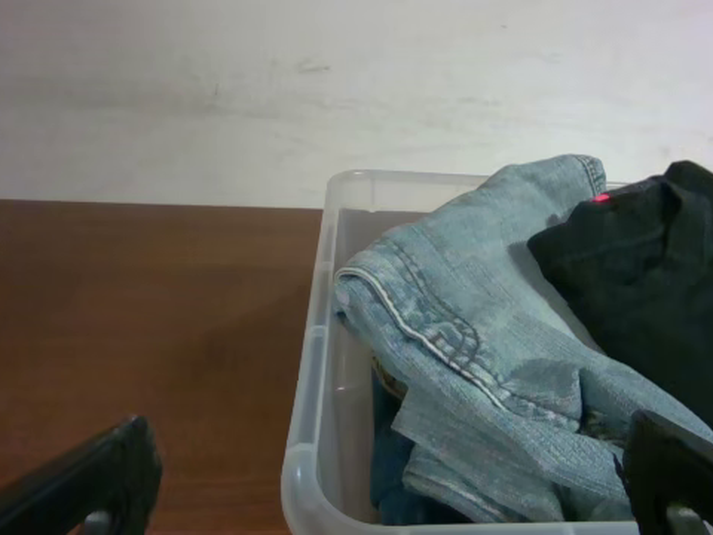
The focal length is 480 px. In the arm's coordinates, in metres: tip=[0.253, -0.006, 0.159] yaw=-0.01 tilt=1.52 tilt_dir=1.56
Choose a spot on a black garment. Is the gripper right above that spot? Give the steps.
Black garment: at (709, 275)
Spot straight below the gripper: below the image
Offset right in the image: about 0.152 m
Offset up in the image: about 0.132 m
Image right, in the arm's axes = (cos(yaw), sin(yaw)) = (cos(-0.01), sin(-0.01)) = (1.000, -0.010)
Image up, in the arm's axes = (-sin(yaw), cos(yaw)) = (0.010, 1.000)
Move = offset right * image right + offset up * image up = 0.152 * (1.000, -0.010) + 0.132 * (0.010, 1.000) = (0.153, 0.130) m
Target = tip + move = (0.253, -0.006) + (0.153, 0.130) = (0.406, 0.124) m
Length of the move = sqrt(0.153^2 + 0.130^2) = 0.201 m
Lined up (within 0.02 m)? 0.201 >= 0.02, so no
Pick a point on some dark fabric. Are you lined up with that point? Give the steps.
Dark fabric: at (409, 510)
Spot straight below the gripper: below the image
Offset right in the image: about 0.013 m
Offset up in the image: about 0.051 m
Image right, in the arm's axes = (cos(yaw), sin(yaw)) = (cos(-0.01), sin(-0.01)) = (1.000, -0.010)
Image up, in the arm's axes = (-sin(yaw), cos(yaw)) = (0.010, 1.000)
Move = offset right * image right + offset up * image up = 0.013 * (1.000, -0.010) + 0.051 * (0.010, 1.000) = (0.014, 0.051) m
Target = tip + move = (0.253, -0.006) + (0.014, 0.051) = (0.267, 0.045) m
Length of the move = sqrt(0.014^2 + 0.051^2) = 0.053 m
Lined up (within 0.02 m)? 0.053 >= 0.02, so no
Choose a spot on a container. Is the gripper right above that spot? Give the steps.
Container: at (379, 199)
Spot straight below the gripper: below the image
Offset right in the image: about -0.009 m
Offset up in the image: about 0.262 m
Image right, in the arm's axes = (cos(yaw), sin(yaw)) = (cos(-0.01), sin(-0.01)) = (1.000, -0.010)
Image up, in the arm's axes = (-sin(yaw), cos(yaw)) = (0.010, 1.000)
Move = offset right * image right + offset up * image up = -0.009 * (1.000, -0.010) + 0.262 * (0.010, 1.000) = (-0.006, 0.262) m
Target = tip + move = (0.253, -0.006) + (-0.006, 0.262) = (0.247, 0.256) m
Length of the move = sqrt((-0.006)^2 + 0.262^2) = 0.262 m
Lined up (within 0.02 m)? 0.262 >= 0.02, so no
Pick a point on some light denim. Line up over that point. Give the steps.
Light denim: at (520, 401)
Spot straight below the gripper: below the image
Offset right in the image: about 0.045 m
Offset up in the image: about 0.052 m
Image right, in the arm's axes = (cos(yaw), sin(yaw)) = (cos(-0.01), sin(-0.01)) = (1.000, -0.010)
Image up, in the arm's axes = (-sin(yaw), cos(yaw)) = (0.010, 1.000)
Move = offset right * image right + offset up * image up = 0.045 * (1.000, -0.010) + 0.052 * (0.010, 1.000) = (0.046, 0.052) m
Target = tip + move = (0.253, -0.006) + (0.046, 0.052) = (0.299, 0.046) m
Length of the move = sqrt(0.046^2 + 0.052^2) = 0.069 m
Lined up before the move (within 0.02 m)? 0.069 >= 0.02, so no
